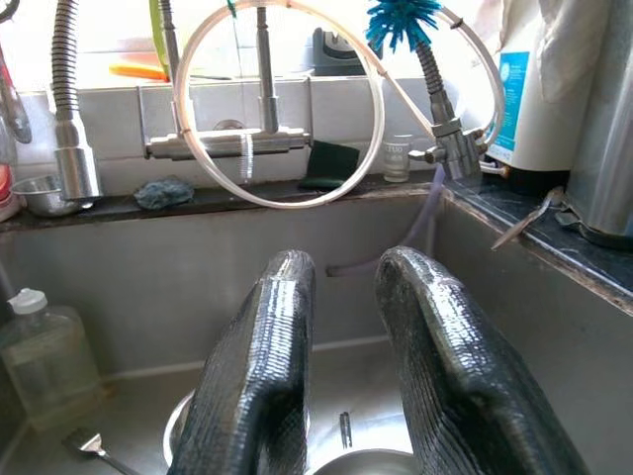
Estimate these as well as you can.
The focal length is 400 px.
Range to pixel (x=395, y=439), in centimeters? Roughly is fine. The depth is 43 cm.
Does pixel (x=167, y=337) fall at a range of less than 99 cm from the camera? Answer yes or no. Yes
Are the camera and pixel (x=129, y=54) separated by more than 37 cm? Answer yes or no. Yes
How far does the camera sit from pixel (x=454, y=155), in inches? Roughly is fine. Its depth is about 14 in.
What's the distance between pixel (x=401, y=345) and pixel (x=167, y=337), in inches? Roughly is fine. roughly 19 in
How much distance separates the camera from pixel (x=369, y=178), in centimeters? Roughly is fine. About 52 cm from the camera.
